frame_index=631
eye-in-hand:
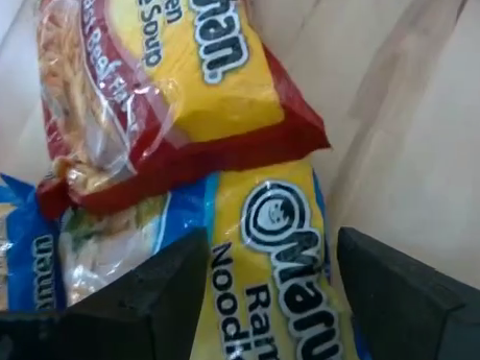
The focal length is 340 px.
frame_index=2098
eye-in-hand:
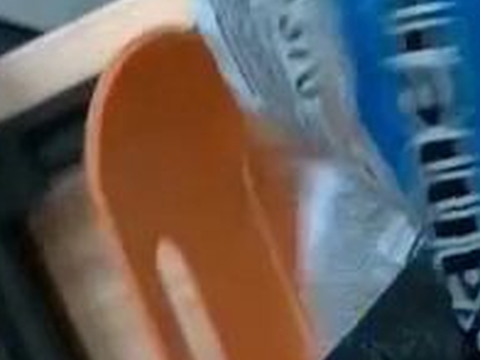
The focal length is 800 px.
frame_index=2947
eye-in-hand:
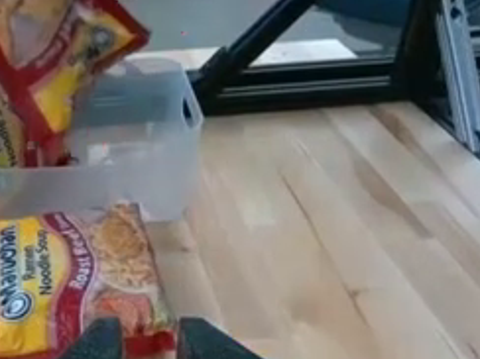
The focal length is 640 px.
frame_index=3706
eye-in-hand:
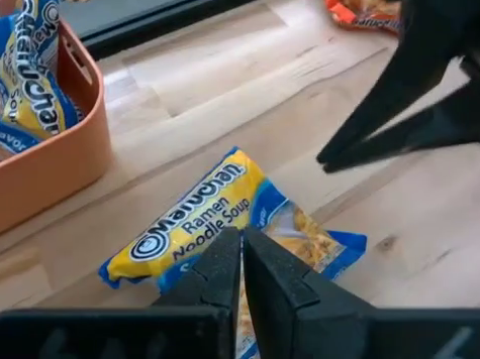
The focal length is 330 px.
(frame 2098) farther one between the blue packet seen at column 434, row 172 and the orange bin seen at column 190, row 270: The orange bin.
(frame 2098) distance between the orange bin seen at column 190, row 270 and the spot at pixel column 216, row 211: 2.3 centimetres.
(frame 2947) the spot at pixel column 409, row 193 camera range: 55.9 centimetres.
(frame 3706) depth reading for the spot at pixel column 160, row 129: 27.0 centimetres.
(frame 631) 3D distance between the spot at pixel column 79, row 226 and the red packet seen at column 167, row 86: 6.2 centimetres.
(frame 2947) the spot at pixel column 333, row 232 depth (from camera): 50.2 centimetres.
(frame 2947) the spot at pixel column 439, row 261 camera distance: 48.5 centimetres.
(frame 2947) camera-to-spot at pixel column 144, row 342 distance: 36.3 centimetres.
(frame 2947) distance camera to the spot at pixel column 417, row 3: 66.5 centimetres.
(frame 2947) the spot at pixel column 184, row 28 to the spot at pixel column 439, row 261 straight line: 273.6 centimetres.
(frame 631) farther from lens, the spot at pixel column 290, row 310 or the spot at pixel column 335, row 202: The spot at pixel column 335, row 202.
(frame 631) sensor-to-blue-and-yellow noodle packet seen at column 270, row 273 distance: 9.8 centimetres.
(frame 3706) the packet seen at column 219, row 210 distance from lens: 20.6 centimetres.
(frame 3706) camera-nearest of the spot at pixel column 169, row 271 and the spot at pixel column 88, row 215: The spot at pixel column 169, row 271.
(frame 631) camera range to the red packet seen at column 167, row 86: 10.9 centimetres.
